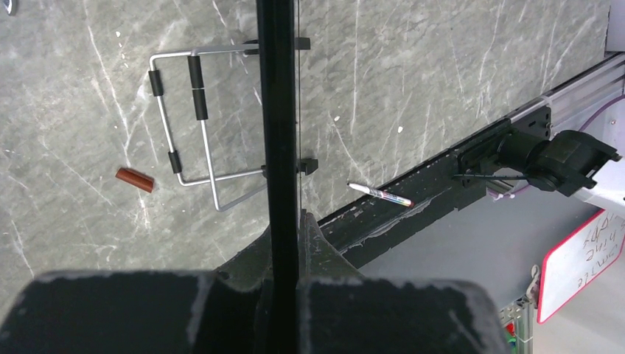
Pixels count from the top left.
Query: Find the real distance, not the image one, between pixel <113, 338> and pixel <474, 83>. (Unit: cm)
Result: around 56cm
Query: Depth-wise, which is further back, pixel <113, 338> or pixel <474, 83>?
Result: pixel <474, 83>
Query: Along the viewing direction, how far away is pixel <556, 51>? (Unit: cm)
Result: around 53cm
Query: Camera-wise, pixel <537, 212> or pixel <80, 161>, which is closer?
Result: pixel <80, 161>
